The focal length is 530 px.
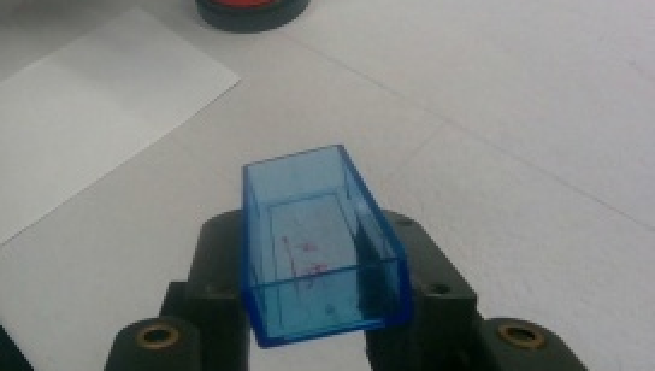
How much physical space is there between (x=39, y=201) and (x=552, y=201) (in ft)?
0.724

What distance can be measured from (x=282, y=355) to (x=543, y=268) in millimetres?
102

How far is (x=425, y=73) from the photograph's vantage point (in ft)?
0.895

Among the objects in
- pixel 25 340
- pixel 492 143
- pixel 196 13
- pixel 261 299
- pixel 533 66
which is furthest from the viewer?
pixel 196 13

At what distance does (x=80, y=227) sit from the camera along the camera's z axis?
215 millimetres

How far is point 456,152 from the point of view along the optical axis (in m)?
0.240

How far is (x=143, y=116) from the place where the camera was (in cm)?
25.6

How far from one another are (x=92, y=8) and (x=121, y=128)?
112 mm

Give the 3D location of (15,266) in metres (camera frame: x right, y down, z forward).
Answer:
(-0.131, 0.034, 0.203)

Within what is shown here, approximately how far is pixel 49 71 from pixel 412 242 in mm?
264

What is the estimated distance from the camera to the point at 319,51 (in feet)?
0.935

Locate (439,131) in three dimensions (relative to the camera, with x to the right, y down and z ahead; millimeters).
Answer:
(50, -24, 249)

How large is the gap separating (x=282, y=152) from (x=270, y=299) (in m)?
0.167

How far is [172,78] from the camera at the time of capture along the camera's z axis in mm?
274

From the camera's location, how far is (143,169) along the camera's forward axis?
0.235 m

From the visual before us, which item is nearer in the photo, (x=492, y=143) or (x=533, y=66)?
(x=492, y=143)

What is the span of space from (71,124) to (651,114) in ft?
0.892

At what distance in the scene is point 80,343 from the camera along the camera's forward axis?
0.601 feet

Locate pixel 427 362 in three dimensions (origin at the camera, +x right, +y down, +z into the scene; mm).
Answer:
(14, 26, 76)

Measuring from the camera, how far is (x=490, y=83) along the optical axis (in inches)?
10.54

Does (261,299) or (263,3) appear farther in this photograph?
(263,3)

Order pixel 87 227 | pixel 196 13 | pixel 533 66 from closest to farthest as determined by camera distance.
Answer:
pixel 87 227, pixel 533 66, pixel 196 13
